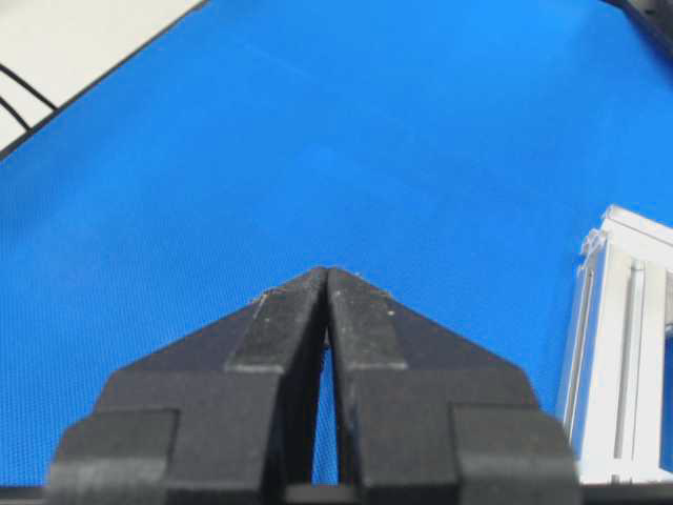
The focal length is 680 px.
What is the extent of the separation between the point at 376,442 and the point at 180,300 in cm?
20.8

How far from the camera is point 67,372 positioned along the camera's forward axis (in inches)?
9.35

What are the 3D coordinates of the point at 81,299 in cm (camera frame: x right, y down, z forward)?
(-9.3, 1.4, 25.4)

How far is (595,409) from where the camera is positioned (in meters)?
0.248

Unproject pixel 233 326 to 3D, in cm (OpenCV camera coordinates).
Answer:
(-1.5, 1.0, 10.4)

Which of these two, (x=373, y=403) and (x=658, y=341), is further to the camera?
(x=658, y=341)

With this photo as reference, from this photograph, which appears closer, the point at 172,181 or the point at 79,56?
the point at 172,181

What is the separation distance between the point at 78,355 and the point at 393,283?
126mm

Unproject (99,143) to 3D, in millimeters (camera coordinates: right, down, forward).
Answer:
(-105, -53, 307)

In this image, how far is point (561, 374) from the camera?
27.3 cm

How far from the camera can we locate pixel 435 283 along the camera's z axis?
291 mm

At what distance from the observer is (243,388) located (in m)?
0.075

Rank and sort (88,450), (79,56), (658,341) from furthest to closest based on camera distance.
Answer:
(79,56)
(658,341)
(88,450)

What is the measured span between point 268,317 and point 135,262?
0.174m

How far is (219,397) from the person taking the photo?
7.4cm

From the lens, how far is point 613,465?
0.234 m

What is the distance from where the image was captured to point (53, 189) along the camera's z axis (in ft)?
0.935

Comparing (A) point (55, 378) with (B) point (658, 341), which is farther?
(B) point (658, 341)

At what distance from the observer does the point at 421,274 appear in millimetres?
292

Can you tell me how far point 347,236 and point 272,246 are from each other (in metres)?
0.033

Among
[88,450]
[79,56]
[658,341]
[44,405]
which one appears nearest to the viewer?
[88,450]

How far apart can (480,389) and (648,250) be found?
259 mm

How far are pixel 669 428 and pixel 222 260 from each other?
0.195 m
